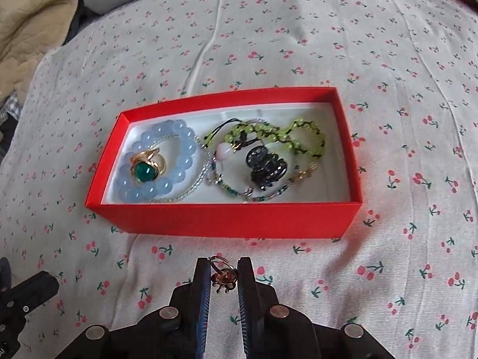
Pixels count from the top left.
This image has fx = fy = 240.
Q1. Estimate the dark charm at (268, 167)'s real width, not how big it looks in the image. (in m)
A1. 0.025m.

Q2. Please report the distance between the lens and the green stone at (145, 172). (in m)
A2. 0.168m.

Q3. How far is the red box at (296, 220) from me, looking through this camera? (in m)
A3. 0.136m.

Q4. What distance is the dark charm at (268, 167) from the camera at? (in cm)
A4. 14.1cm.

